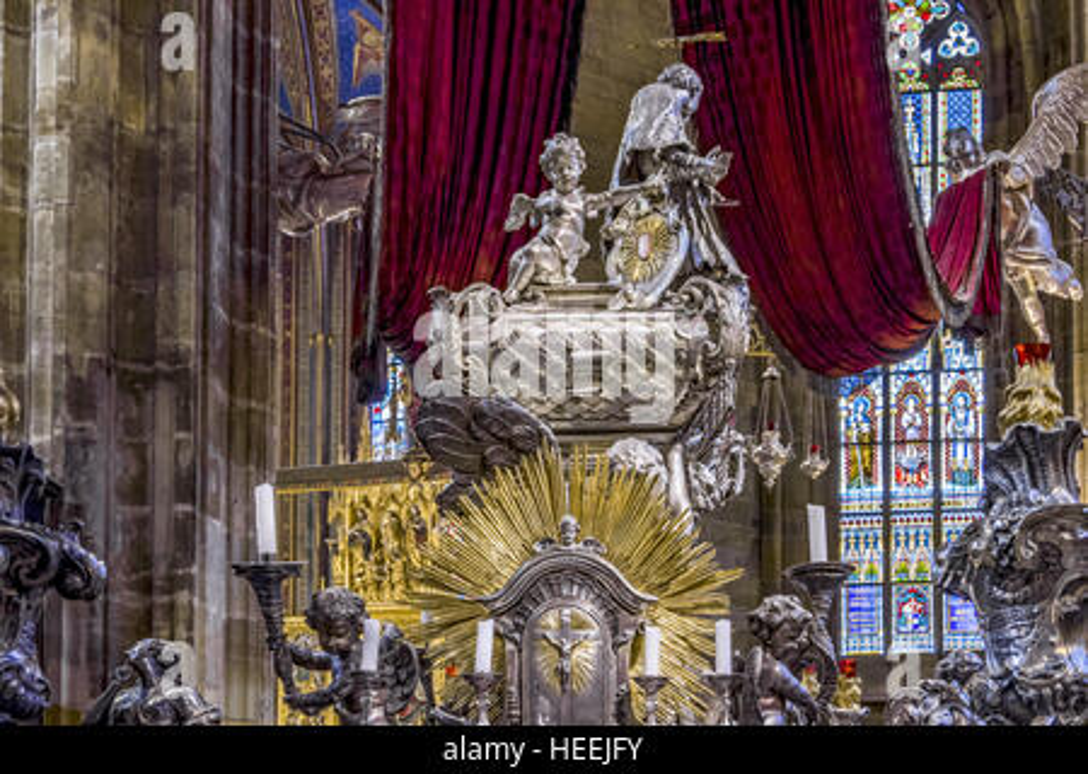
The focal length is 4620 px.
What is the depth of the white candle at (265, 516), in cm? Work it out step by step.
Edge pixels: (264, 482), (267, 557)
Physical size ≈ 22.2 cm
Size in pixels = sqrt((267 - 264)^2 + (557 - 482)^2) = 75 px
Distance from the camera = focal length * physical size / size in pixels = 4620 * 22.2 / 75 = 1367.5 cm
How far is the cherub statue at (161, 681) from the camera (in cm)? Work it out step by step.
Edge pixels: (85, 714), (221, 714)
Physical size ≈ 38.0 cm
Size in pixels = 221 - 85 = 136 px
Distance from the camera = focal length * physical size / size in pixels = 4620 * 38.0 / 136 = 1290.9 cm
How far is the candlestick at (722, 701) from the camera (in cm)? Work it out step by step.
Edge pixels: (720, 672), (720, 725)
Physical size ≈ 15.8 cm
Size in pixels = 725 - 672 = 53 px
Distance from the camera = focal length * physical size / size in pixels = 4620 * 15.8 / 53 = 1377.3 cm
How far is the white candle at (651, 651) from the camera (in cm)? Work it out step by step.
Edge pixels: (652, 625), (651, 676)
Physical size ≈ 15.4 cm
Size in pixels = sqrt((652 - 651)^2 + (676 - 625)^2) = 51 px
Distance from the camera = focal length * physical size / size in pixels = 4620 * 15.4 / 51 = 1395.1 cm
